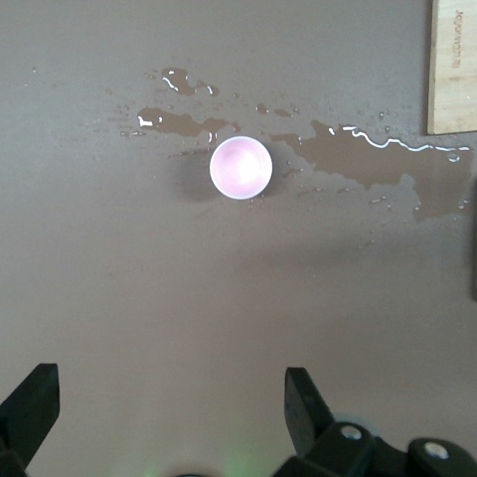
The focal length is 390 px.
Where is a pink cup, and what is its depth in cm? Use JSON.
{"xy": [240, 168], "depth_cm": 49.9}
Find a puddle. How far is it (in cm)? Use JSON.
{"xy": [345, 151], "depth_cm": 55.3}
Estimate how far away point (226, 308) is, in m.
0.606
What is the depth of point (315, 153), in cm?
55.4
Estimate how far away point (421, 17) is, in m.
0.513
